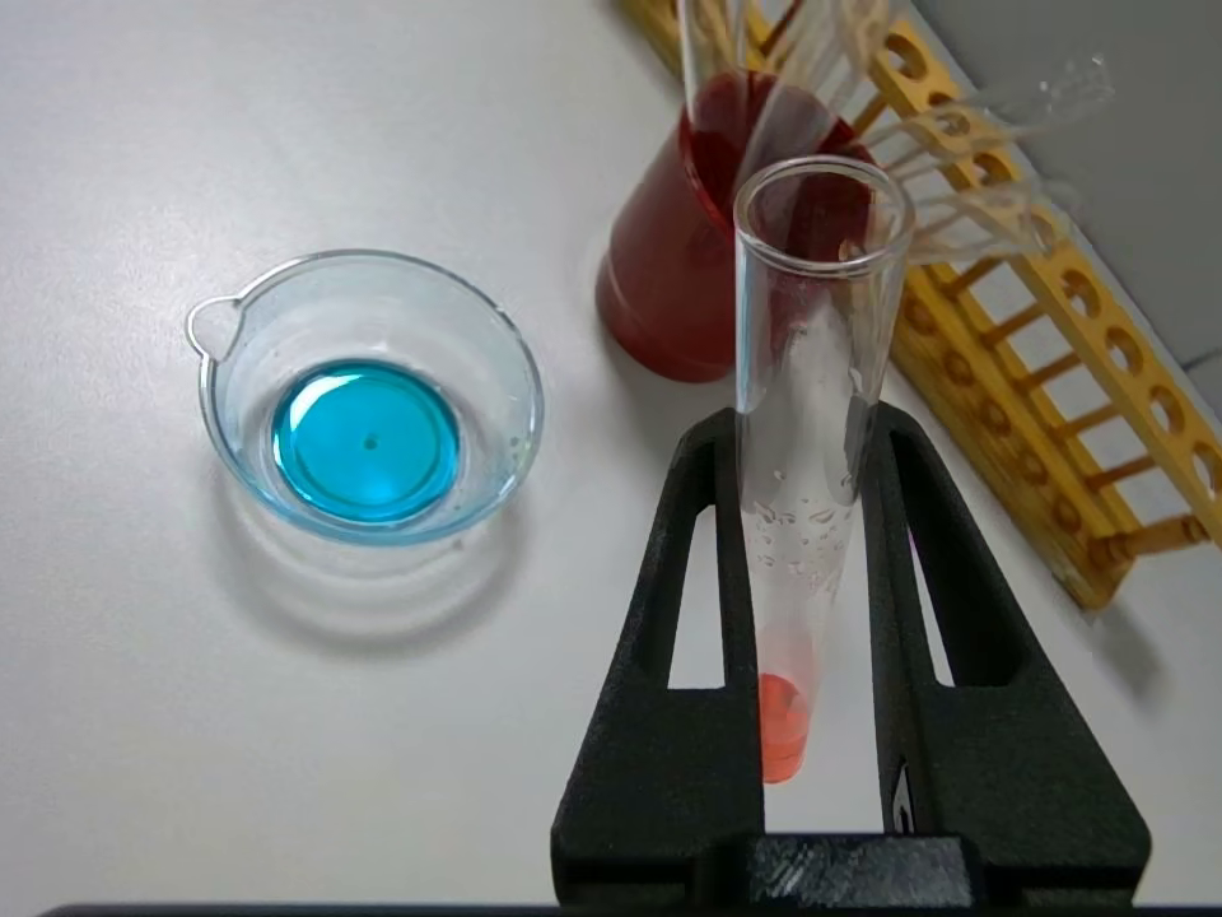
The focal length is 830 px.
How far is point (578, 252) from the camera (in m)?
0.324
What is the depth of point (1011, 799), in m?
0.081
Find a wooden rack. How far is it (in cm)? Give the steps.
Position in the image: (955, 354)
Edge pixels: (993, 491), (1162, 364)
Size in pixels = sqrt((1162 - 993)^2 + (491 - 364)^2) = 211 px
Physical size: about 9.1 cm
Distance = focal length * physical size / size in pixels = 830 * 9.1 / 211 = 35.8 cm
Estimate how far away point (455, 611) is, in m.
0.255
